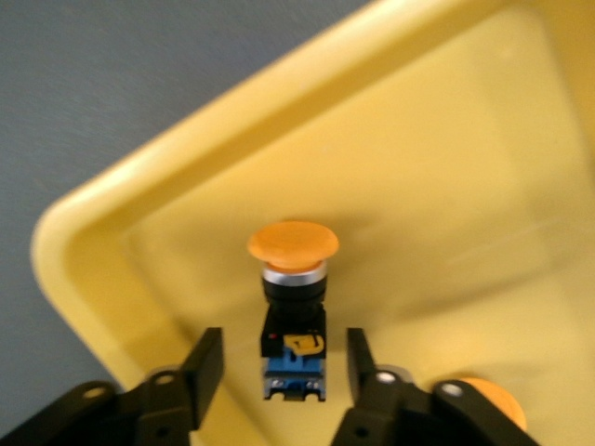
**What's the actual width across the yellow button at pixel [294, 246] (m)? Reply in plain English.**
0.037 m, roughly.

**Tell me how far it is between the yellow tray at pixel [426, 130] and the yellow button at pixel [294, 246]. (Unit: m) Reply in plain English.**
I get 0.078 m.

